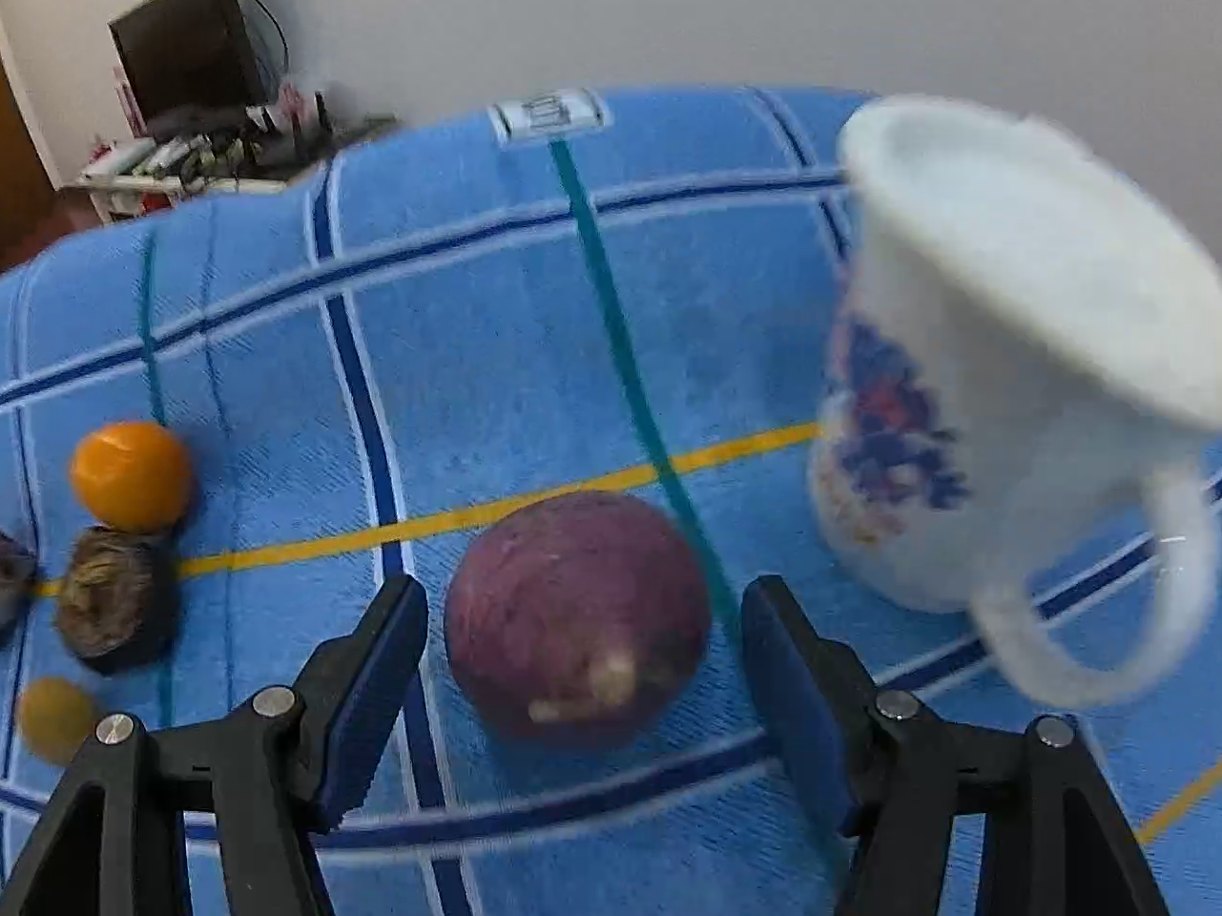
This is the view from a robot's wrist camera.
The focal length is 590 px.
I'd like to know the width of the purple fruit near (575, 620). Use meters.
About 0.049 meters.

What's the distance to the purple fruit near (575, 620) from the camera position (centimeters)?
About 8.9 centimeters.

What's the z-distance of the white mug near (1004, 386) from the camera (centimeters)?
About 6.9 centimeters.

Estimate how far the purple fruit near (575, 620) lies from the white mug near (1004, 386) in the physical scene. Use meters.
About 0.075 meters.

